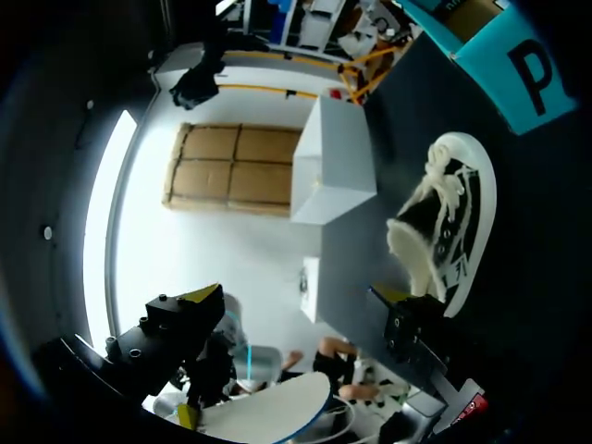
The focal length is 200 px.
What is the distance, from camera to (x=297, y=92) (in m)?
1.278

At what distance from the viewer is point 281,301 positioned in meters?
1.498

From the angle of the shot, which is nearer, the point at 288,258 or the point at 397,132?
the point at 397,132

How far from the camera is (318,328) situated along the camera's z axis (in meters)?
1.521

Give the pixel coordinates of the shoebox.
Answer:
[519,69]

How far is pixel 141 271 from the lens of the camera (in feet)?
4.248

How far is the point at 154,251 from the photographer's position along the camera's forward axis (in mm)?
1359

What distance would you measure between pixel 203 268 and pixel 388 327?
5.227 ft

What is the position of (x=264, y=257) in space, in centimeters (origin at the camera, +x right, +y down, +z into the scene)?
(-25.9, 30.3, 152.9)

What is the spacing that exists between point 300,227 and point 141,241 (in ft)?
4.734

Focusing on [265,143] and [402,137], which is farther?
[265,143]

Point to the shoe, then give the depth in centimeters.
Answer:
(450, 222), 16.0 centimeters

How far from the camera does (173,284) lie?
52.68 inches

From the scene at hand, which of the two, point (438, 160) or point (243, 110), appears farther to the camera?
point (243, 110)

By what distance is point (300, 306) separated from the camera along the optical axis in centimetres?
152.4

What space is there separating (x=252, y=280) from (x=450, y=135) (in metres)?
1.531

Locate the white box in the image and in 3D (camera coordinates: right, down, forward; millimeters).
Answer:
[333, 156], at (84, -143, 428)

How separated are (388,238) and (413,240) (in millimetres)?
34

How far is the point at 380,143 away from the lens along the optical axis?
0.421 m

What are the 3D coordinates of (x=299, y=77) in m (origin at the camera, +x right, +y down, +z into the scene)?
(0.027, -1.518, 1.698)
